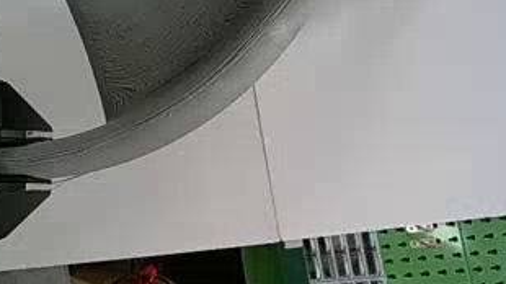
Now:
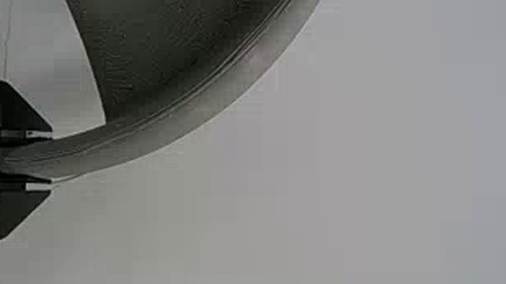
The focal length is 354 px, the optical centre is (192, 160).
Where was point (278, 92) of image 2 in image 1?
out of view
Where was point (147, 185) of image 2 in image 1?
[422, 70]
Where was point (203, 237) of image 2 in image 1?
[499, 108]
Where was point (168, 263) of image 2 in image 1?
[464, 142]
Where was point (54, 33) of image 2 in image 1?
out of view
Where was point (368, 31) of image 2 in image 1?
out of view
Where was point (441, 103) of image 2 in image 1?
out of view
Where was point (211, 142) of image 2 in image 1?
[488, 11]
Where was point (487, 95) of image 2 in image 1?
out of view
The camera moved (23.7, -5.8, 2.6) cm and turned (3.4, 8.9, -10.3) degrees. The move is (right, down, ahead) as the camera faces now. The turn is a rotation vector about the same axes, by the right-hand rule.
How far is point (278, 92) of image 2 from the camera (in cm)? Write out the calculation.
In image 1: out of view, so can't triangulate
Depth by eye: about 37.0 cm
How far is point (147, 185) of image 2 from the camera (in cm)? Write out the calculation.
In image 1: (422, 70)
Lens distortion: small
With the camera's turn undone = (422, 70) rotated by (-3.4, -8.9, 10.3) degrees = (358, 132)
Shift in x = 358 - 147 = 211 px
Pixels from centre = 358 - 192 = 166 px
Depth = (focal length * move right - pixels from centre * move ahead) / shift = (354 * 23.7 - 166 * 2.6) / 211 = (8389.8 - 431.6) / 211 = 7958.2 / 211 = 37.7 cm
